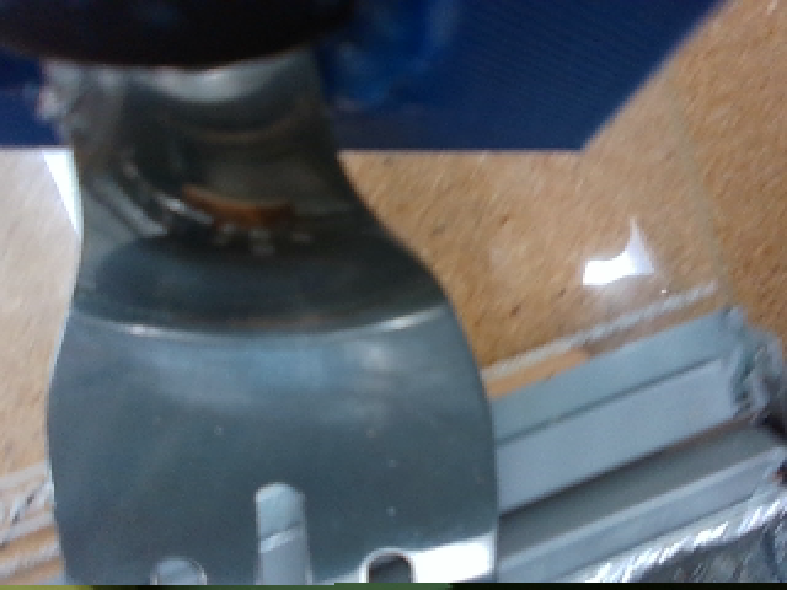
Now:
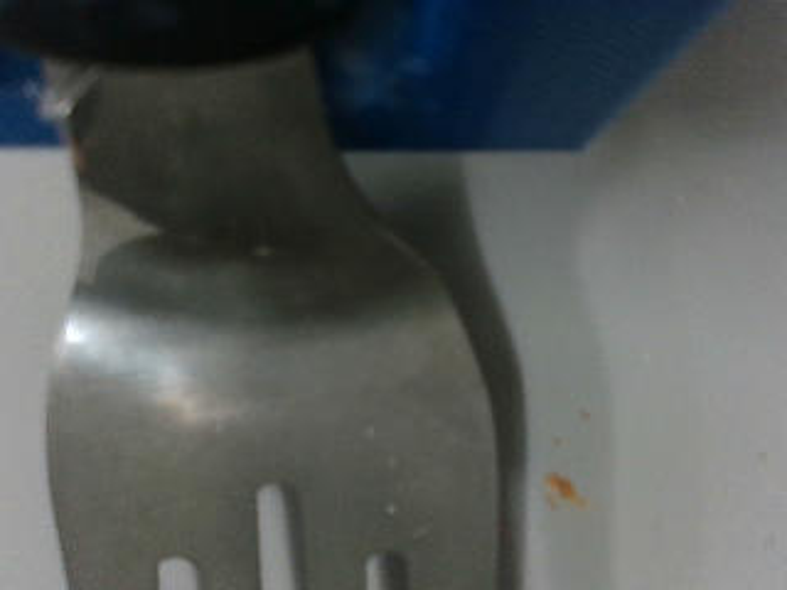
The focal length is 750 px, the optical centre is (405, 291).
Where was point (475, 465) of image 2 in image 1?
moved
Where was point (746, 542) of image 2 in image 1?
out of view
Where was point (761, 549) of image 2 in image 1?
out of view
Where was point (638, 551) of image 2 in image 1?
out of view
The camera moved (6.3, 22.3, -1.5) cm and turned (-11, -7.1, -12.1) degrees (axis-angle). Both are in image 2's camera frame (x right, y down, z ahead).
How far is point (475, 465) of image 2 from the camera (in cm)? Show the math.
In image 1: it moved, so can't triangulate
Depth by eye ~ 8.4 cm
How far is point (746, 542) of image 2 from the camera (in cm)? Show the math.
In image 1: out of view, so can't triangulate
Depth by eye ~ 9.1 cm
